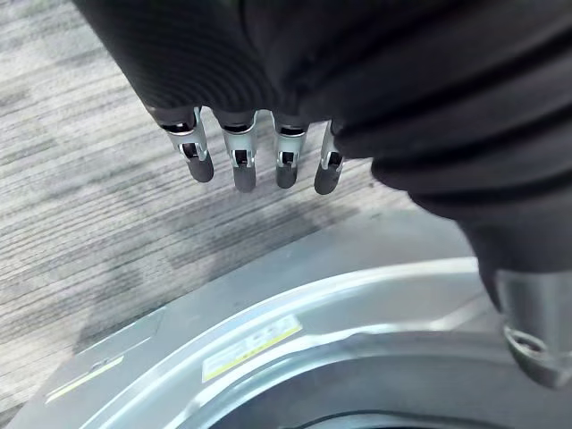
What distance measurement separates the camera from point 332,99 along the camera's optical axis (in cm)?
6.1

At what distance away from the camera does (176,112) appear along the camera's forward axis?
97 millimetres

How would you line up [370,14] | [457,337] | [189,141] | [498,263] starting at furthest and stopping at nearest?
[189,141] → [457,337] → [498,263] → [370,14]

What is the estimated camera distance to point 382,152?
0.206 feet

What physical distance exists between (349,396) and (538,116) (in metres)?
0.112

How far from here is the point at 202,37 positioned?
60 millimetres

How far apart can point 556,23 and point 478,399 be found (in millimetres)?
123

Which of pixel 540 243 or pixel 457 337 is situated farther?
pixel 457 337

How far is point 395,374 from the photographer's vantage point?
10.6 cm

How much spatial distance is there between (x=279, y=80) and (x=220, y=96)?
0.068ft

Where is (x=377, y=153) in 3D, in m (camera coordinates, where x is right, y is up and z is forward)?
(0.020, 0.016, 0.064)

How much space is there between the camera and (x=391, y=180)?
0.067 metres

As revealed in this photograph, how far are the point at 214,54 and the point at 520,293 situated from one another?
0.094m

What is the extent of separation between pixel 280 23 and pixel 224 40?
1.7 centimetres

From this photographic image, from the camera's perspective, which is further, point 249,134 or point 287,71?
point 249,134

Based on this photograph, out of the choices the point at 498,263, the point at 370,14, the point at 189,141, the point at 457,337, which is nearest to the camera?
the point at 370,14

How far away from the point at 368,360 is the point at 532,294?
6.3cm

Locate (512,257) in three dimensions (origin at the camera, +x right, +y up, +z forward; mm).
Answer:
(49, -8, 60)

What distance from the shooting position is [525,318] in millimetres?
70

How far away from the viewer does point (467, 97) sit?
49 millimetres

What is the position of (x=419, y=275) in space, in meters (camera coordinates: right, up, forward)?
(0.054, -0.023, 0.116)

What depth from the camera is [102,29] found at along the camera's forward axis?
0.061 meters

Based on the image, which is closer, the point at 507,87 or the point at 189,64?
the point at 507,87
